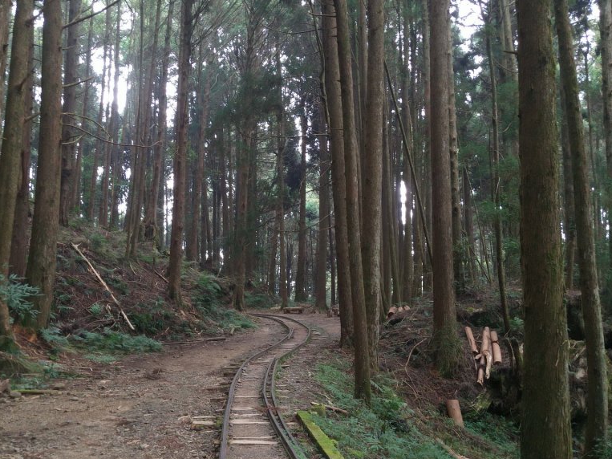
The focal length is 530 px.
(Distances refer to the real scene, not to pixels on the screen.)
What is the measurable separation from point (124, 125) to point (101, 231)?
2047cm

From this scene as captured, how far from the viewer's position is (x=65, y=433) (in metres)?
6.36

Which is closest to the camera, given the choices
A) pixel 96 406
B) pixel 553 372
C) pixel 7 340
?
pixel 553 372

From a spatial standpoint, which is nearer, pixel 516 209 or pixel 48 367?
pixel 48 367

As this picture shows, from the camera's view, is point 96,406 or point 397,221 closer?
point 96,406

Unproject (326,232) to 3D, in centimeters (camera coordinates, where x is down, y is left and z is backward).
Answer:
(18, -128, -3384)

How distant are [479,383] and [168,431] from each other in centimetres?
883

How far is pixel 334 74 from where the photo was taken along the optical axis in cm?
1282

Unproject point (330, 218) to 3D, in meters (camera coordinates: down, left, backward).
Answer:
(-0.65, -1.42, -32.34)

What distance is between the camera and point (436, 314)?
13155 millimetres

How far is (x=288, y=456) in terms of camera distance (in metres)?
5.88

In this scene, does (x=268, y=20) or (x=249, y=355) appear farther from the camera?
(x=268, y=20)

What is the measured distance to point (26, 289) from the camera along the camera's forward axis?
10235mm

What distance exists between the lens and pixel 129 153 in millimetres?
45064

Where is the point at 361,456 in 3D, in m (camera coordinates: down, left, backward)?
(2.79, -0.67, -6.63)

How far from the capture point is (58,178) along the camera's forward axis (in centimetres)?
1213

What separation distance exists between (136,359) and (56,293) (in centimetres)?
373

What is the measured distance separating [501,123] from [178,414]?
17.5m

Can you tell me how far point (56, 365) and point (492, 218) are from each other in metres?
11.1

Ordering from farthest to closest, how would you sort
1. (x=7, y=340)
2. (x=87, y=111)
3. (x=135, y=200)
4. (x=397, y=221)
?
(x=87, y=111)
(x=397, y=221)
(x=135, y=200)
(x=7, y=340)

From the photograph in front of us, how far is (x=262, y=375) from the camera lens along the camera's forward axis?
34.0 ft

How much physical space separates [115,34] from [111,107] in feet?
14.9

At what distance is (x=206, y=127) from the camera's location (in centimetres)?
2868
